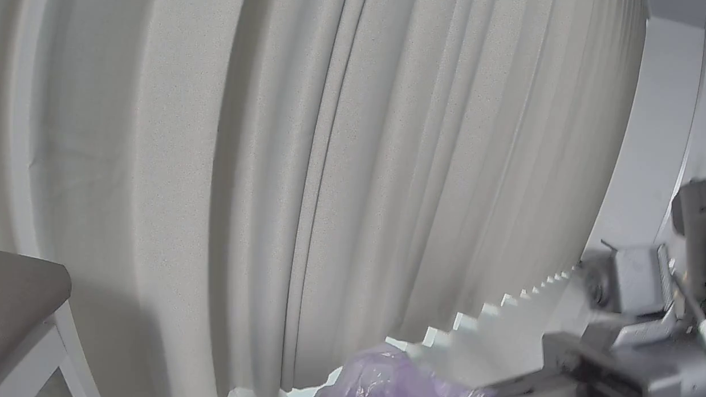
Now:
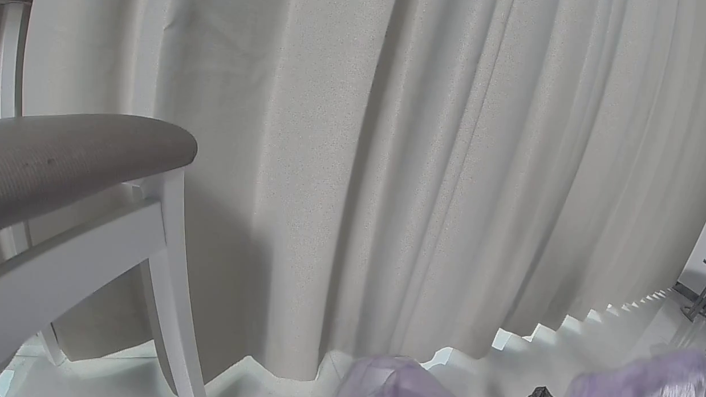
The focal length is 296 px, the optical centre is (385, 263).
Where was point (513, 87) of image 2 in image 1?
[354, 144]
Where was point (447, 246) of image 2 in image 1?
[314, 289]
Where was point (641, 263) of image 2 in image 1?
[531, 255]
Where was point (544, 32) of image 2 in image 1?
[386, 83]
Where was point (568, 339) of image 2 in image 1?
[464, 337]
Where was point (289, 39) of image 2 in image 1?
[141, 133]
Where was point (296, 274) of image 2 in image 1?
[182, 335]
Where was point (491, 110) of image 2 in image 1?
[334, 169]
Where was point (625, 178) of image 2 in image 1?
[495, 190]
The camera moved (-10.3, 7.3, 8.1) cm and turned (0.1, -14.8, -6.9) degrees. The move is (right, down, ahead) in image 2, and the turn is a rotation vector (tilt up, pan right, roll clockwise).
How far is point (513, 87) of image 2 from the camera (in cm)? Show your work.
Same point in image 1: (354, 144)
Lens distortion: too large to triangulate
Estimated depth ≈ 39.5 cm
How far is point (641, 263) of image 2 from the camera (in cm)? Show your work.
Same point in image 1: (531, 255)
Lens distortion: too large to triangulate
Estimated depth ≈ 111.3 cm
